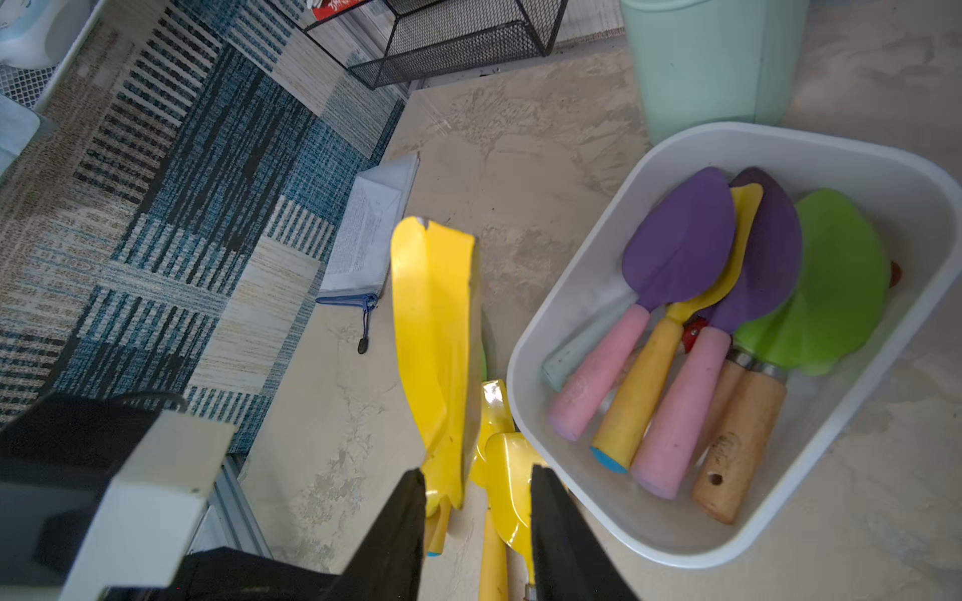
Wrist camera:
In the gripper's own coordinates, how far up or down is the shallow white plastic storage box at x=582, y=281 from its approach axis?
2.4 cm down
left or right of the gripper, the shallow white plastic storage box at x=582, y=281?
right
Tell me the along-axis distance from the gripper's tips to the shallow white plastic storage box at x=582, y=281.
19.0 cm
